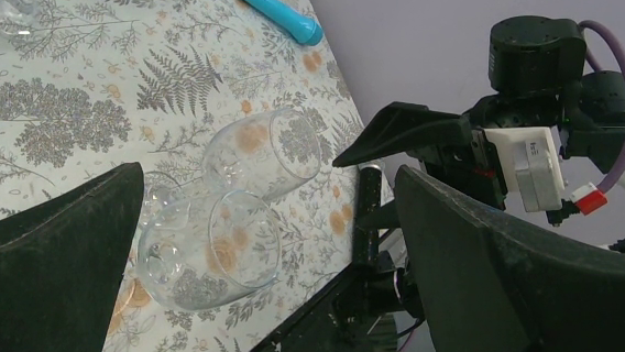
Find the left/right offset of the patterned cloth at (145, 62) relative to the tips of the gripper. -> 155 mm to the left.
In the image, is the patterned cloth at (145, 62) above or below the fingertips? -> Above.
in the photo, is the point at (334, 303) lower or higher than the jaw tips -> Lower.
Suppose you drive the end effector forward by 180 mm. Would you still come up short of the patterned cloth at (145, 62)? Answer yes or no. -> Yes.
